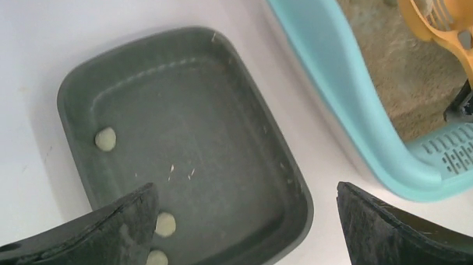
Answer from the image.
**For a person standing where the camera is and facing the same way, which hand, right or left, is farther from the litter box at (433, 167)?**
Left

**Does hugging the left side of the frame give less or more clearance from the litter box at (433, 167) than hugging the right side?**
More

